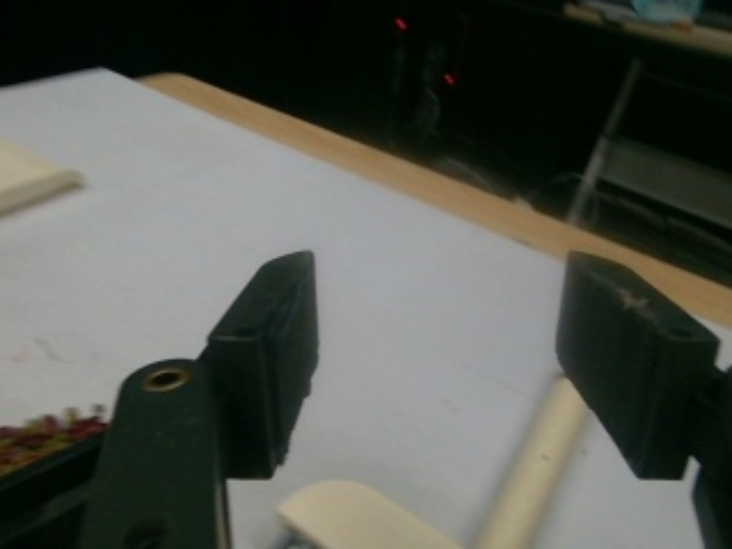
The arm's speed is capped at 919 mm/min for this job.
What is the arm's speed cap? The arm's speed is capped at 919 mm/min.
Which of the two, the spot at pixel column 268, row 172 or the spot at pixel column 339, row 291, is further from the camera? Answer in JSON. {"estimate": "spot at pixel column 268, row 172"}
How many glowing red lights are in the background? Two
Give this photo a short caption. Open gripper above a white tabletop
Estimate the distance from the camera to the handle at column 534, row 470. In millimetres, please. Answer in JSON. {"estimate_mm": 223}
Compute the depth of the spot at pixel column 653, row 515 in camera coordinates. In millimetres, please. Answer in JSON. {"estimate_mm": 228}
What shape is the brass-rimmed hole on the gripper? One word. Round
